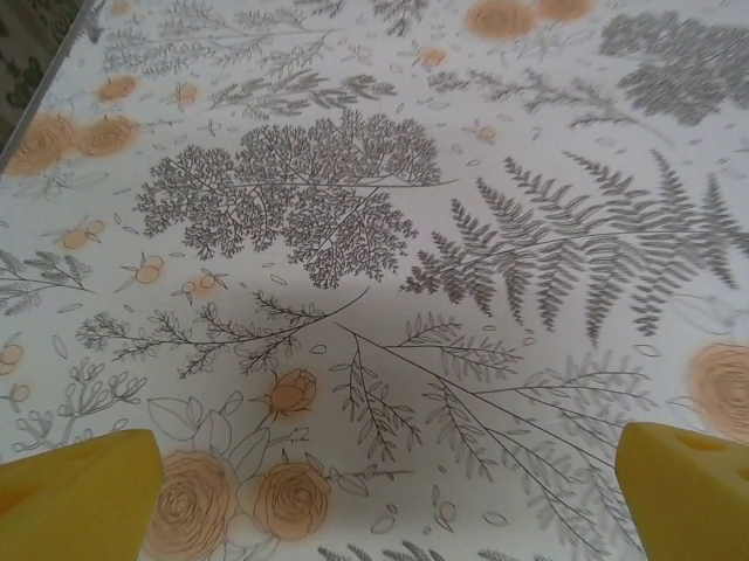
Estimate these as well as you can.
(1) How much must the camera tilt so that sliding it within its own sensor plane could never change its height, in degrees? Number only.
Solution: 26
